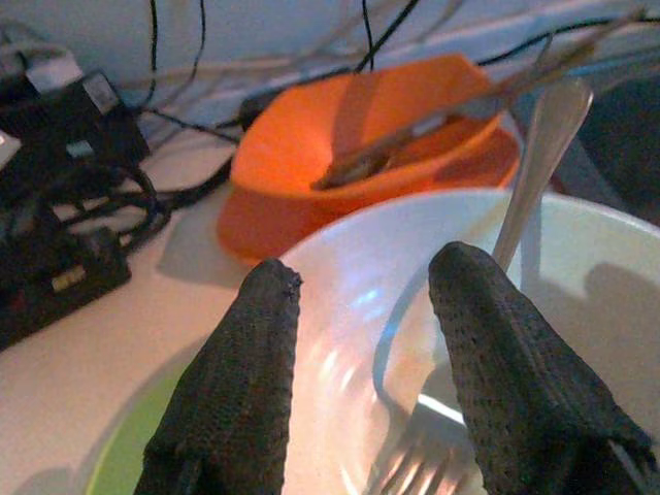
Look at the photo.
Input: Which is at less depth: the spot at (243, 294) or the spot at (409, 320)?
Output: spot at (243, 294)
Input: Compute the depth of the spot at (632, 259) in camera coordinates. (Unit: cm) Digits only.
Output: 13.1
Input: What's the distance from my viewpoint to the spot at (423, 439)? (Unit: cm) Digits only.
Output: 15.2
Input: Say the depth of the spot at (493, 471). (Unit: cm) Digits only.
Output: 6.6
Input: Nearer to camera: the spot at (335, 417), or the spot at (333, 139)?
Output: spot at (335, 417)
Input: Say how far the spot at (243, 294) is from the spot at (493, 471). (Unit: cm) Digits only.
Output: 5.5
